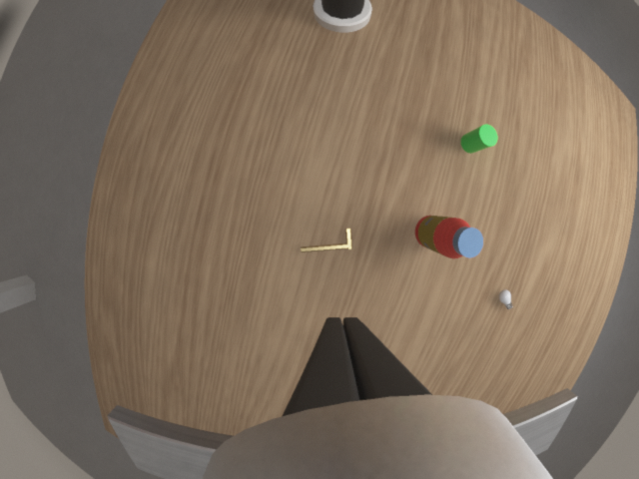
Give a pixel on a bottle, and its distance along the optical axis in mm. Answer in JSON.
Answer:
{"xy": [448, 237], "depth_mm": 254}

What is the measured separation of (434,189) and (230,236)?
0.966 ft

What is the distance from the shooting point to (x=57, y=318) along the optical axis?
1297mm

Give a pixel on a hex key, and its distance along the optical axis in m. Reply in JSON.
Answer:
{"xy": [330, 246], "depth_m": 0.352}

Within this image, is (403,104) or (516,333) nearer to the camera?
(403,104)

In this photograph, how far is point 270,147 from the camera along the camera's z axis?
346mm

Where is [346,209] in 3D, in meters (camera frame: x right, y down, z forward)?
(0.036, -0.040, 0.352)

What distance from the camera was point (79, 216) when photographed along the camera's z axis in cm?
118.0

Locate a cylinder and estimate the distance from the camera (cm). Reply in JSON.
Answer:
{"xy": [479, 139], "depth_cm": 28.1}

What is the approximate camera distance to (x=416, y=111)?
33.1 cm

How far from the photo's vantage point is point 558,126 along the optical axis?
315 mm

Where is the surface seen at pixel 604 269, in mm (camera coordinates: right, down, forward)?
(622, 66, 340)

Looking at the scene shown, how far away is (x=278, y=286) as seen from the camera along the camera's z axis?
36.9cm

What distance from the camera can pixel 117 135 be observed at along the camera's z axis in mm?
352

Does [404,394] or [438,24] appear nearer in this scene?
[404,394]

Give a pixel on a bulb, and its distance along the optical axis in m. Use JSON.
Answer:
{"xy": [505, 298], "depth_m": 0.337}

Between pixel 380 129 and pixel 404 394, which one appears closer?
pixel 404 394

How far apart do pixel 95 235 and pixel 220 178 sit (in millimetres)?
289

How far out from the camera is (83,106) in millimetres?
1095

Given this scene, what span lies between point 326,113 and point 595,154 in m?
0.552

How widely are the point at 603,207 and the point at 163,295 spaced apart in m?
0.863
